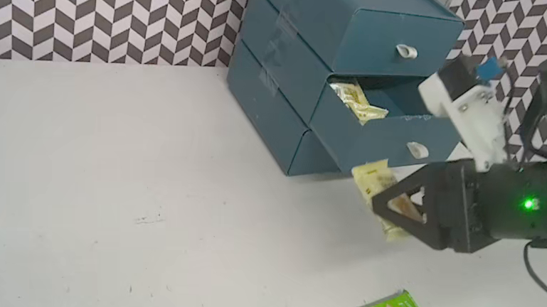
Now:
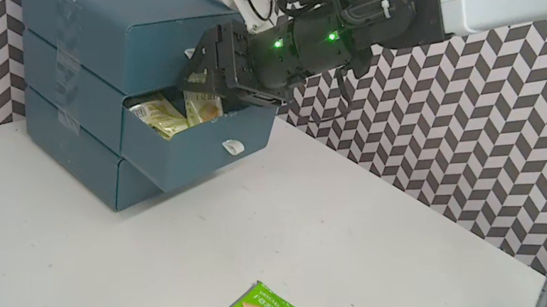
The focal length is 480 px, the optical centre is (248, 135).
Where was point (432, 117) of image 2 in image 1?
out of view
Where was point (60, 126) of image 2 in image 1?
[259, 83]
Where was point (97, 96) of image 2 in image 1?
[304, 65]
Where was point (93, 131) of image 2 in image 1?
[289, 96]
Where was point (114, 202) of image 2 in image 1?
[287, 167]
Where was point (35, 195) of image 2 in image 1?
[218, 142]
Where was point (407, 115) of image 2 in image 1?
out of view
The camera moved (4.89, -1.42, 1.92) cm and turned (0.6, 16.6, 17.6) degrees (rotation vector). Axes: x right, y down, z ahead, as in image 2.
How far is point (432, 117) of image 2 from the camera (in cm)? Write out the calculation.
In image 1: out of view, so can't triangulate
Depth by eye ~ 80.0 cm
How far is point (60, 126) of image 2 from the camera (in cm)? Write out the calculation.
In image 1: (259, 83)
Lens distortion: small
Corrected for the turn = (259, 83) rotated by (-0.6, -16.6, -17.6) degrees = (103, 107)
Shift in x = 103 - 60 = 43 px
Pixels from centre = 103 - 248 = -145 px
Depth = (focal length * move right - pixels from centre * move ahead) / shift = (480 * 4.89 - (-145) * 1.92) / 43 = (2347.2 - (-278.4)) / 43 = 2625.6 / 43 = 61.1 cm
